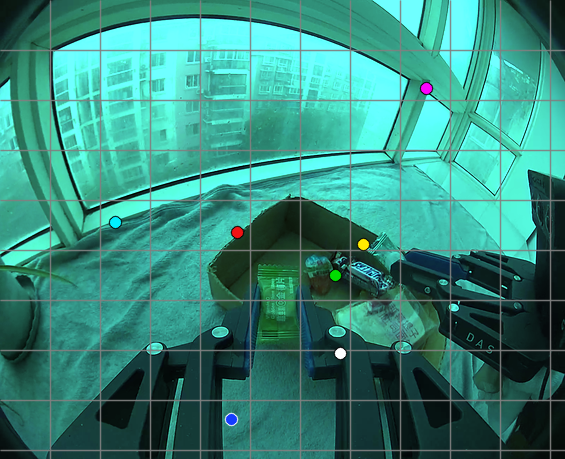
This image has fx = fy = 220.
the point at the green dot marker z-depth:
0.278 meters
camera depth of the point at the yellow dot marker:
0.274 meters
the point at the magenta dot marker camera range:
0.432 meters
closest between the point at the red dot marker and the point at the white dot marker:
the point at the white dot marker
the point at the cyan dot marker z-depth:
0.272 meters
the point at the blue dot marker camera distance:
0.145 meters
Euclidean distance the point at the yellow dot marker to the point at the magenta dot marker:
0.592 meters
